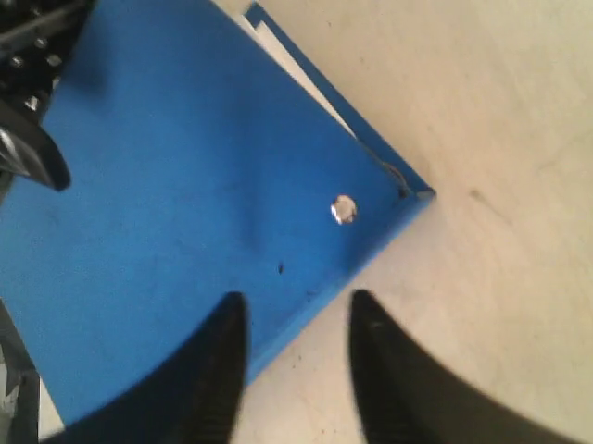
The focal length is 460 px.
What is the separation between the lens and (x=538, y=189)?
4.71 inches

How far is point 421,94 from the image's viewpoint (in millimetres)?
152

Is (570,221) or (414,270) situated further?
(414,270)

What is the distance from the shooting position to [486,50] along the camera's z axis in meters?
0.139

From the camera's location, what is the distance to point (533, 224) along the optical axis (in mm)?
119

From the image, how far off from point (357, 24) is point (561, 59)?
0.080 meters

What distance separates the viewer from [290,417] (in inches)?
6.24

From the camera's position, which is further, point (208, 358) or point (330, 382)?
point (330, 382)

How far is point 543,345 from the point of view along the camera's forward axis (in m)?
0.111

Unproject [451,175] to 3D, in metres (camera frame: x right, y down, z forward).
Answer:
(0.047, -0.008, 0.137)

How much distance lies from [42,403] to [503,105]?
13.72 inches

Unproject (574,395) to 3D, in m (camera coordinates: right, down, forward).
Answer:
(0.063, 0.044, 0.104)

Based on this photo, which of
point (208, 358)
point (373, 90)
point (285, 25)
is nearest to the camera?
point (208, 358)

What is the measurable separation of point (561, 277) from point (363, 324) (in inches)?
2.07

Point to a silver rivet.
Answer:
[343,209]

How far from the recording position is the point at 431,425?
0.063m

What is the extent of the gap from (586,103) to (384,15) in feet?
0.266

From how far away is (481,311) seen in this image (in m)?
0.122
